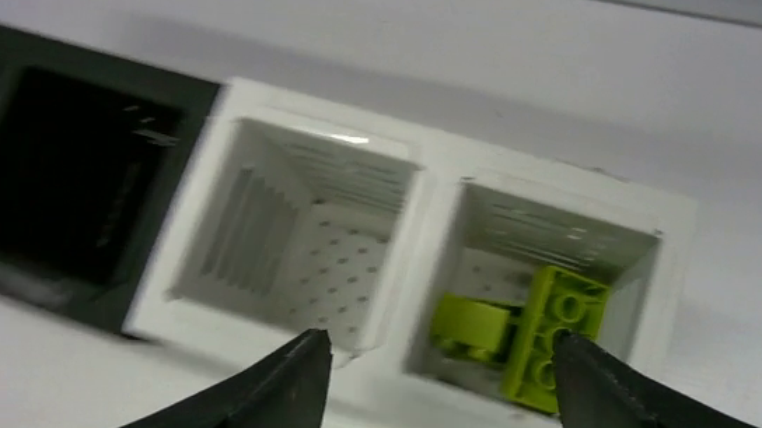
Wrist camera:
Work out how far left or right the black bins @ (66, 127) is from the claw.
left 17.3 centimeters
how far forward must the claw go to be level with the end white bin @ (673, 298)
3.5 centimeters
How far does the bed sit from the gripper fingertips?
not in the image
